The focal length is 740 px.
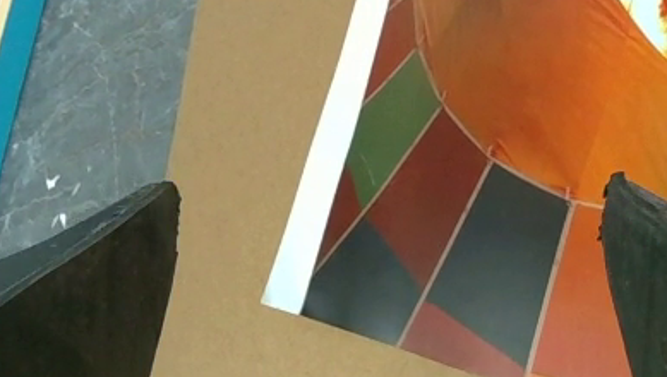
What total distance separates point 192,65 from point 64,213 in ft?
0.367

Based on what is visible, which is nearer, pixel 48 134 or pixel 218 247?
pixel 218 247

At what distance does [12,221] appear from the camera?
16.97 inches

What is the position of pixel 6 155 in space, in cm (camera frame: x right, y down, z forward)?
(-19.0, -2.1, 44.9)

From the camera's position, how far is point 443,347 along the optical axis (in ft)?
0.852

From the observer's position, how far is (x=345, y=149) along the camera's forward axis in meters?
0.299

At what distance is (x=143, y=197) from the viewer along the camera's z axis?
13.7cm

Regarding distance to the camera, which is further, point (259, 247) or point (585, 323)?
point (259, 247)

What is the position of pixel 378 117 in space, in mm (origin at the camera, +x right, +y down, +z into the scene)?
(18, -29, 292)

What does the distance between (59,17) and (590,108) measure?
32.8cm

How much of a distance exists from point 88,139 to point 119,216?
29.9 cm

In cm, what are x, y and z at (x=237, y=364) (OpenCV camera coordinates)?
(-3.8, 7.0, 31.2)

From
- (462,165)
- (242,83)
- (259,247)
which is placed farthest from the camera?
(242,83)

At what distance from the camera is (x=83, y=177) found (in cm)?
40.1

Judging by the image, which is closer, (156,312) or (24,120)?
(156,312)

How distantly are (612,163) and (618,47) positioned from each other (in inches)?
1.56

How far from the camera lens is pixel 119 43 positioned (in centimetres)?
40.4

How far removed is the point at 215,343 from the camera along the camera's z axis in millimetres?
322

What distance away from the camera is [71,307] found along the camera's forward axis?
0.344ft

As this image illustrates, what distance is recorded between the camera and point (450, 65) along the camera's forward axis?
276 mm

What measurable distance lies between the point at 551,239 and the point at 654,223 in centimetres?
12.8

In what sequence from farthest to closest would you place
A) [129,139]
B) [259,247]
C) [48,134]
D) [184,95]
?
[48,134], [129,139], [184,95], [259,247]

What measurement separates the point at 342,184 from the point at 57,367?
0.200 m
